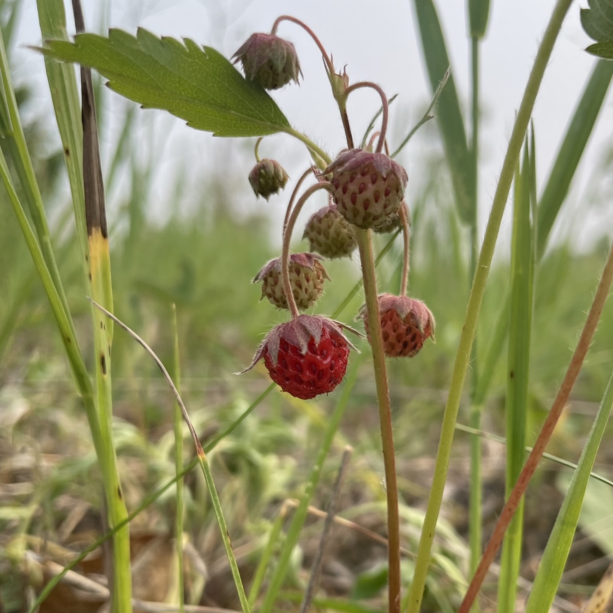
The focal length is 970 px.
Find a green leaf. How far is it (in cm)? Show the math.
Pixel: (178, 81)
Edges: (49, 41), (287, 123)
Size in the image = √((287 − 49)² + (123 − 41)²) = 252 px
Actual size ≈ 3.4 cm
Depth = focal length × actual size / size in the image = 970 × 3.4 / 252 = 13.1 cm
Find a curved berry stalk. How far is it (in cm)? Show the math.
Pixel: (331, 74)
Edges: (294, 16), (353, 146)
Size in the image = √((353 − 294)² + (146 − 16)²) = 143 px
Actual size ≈ 2.0 cm
Depth = focal length × actual size / size in the image = 970 × 2.0 / 143 = 13.6 cm
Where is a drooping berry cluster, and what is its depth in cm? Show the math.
Pixel: (328, 237)
Edges: (300, 21), (339, 382)
Size in the image = √((339 − 300)² + (382 − 21)²) = 363 px
Actual size ≈ 5.4 cm
Depth = focal length × actual size / size in the image = 970 × 5.4 / 363 = 14.4 cm
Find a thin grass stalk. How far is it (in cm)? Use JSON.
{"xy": [461, 378], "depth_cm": 14.4}
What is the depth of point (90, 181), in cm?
16.8
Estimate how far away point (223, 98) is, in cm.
13.6
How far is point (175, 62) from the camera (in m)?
0.131
